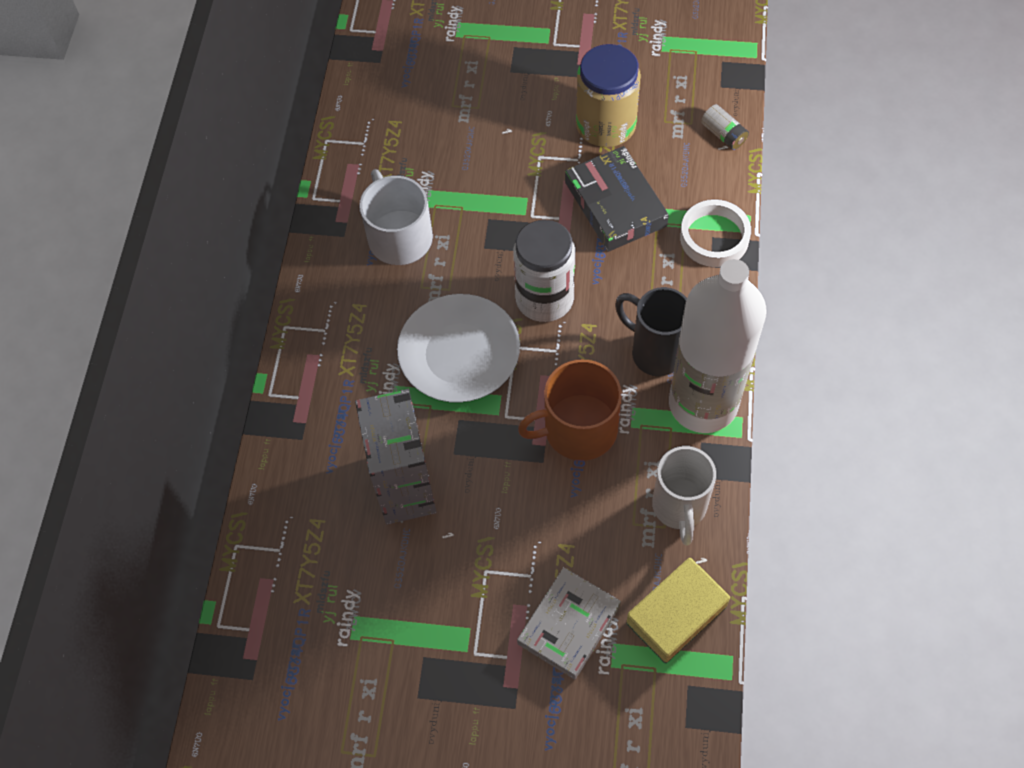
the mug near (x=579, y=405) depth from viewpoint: 162 cm.
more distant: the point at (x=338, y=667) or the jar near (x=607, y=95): The jar near (x=607, y=95).
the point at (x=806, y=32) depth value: 280 cm.
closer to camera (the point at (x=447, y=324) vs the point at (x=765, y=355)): The point at (x=447, y=324).
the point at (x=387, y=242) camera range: 168 cm.
